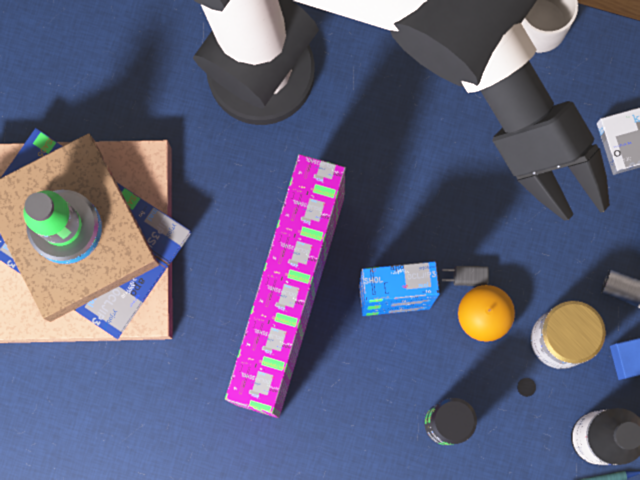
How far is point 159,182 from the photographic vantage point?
5.901 feet

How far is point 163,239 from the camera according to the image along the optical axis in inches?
69.77

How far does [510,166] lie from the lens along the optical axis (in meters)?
1.48

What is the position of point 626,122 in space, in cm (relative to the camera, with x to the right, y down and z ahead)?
(38.7, -14.8, 182.4)

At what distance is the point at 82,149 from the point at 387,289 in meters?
0.41

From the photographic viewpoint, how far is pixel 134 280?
5.791 ft

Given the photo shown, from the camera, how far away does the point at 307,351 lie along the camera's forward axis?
1813 mm

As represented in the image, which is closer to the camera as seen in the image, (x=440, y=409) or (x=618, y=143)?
(x=440, y=409)

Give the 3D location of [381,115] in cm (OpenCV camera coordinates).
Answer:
(7.9, -16.0, 185.7)

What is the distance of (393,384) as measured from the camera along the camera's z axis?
5.926ft

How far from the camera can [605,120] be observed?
5.985ft

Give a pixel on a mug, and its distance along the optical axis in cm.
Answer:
(549, 22), 187.0 cm

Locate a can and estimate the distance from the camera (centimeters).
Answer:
(450, 421), 166.6 centimeters

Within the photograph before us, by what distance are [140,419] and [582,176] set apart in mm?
671

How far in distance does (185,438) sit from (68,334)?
19.5 centimetres

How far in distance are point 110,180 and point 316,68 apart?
1.042 ft

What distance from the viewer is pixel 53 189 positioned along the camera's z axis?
5.695ft

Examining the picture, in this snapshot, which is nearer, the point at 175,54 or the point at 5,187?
the point at 5,187
